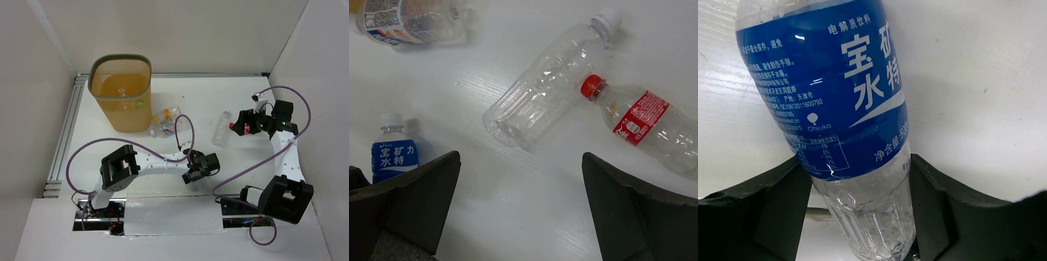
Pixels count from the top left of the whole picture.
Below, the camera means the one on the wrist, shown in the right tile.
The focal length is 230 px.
between point (886, 258) and point (854, 152) which is further from camera Answer: Point (886, 258)
What is the direct line distance between point (932, 149) and point (951, 113) (mm)? No need to be exact. Answer: Around 35 mm
Quick one: depth of the blue label near (823, 84) (mm)? No need to be exact. Answer: Around 77 mm
Quick one: depth of point (947, 60) (mm)? No need to be exact. Answer: Around 153 mm
Give the 3D distance separating point (886, 258) and the blue label near (823, 84). In mm, please. No need to be exact. Answer: Around 135 mm
the depth at point (932, 149) (mm)? No need to be exact. Answer: Around 191 mm
